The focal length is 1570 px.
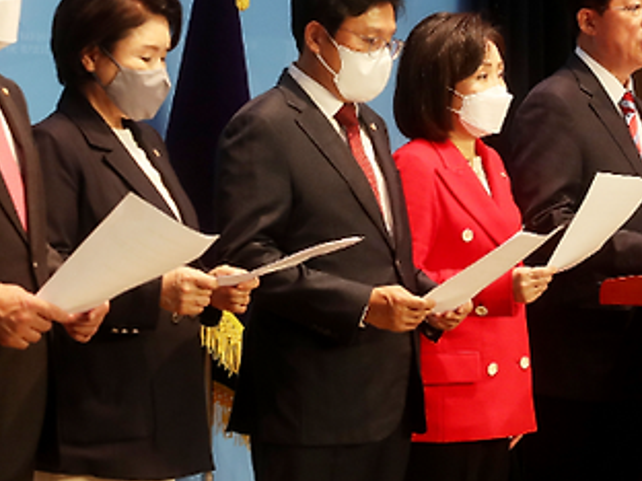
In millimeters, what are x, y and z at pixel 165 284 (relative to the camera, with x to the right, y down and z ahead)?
(-283, 80, 2857)

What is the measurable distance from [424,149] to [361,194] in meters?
0.32

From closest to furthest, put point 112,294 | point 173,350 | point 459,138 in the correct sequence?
1. point 112,294
2. point 173,350
3. point 459,138

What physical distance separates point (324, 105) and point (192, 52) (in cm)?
176

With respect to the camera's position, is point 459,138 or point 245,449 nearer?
point 459,138

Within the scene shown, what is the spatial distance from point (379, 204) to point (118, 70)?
0.62 metres

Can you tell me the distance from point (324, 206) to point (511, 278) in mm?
463

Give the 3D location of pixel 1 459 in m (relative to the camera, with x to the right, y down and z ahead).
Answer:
(-0.53, 0.36, 2.60)

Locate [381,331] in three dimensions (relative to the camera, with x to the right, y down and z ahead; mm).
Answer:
(123, 185, 3181)

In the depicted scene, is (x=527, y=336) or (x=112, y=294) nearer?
(x=112, y=294)

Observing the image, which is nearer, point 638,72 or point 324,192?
point 324,192

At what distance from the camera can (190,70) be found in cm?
495

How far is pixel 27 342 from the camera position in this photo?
100 inches

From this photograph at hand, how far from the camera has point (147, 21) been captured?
9.87ft

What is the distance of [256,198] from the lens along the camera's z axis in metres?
3.10

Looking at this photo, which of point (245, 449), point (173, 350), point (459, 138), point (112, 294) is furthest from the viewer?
point (245, 449)

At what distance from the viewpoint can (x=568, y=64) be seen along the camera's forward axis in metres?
3.83

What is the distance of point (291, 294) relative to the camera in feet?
10.0

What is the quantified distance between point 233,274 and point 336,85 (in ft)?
2.03

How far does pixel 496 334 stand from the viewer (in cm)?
336

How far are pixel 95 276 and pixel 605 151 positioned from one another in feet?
5.42

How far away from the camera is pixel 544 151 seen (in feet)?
12.1

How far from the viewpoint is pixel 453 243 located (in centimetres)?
338
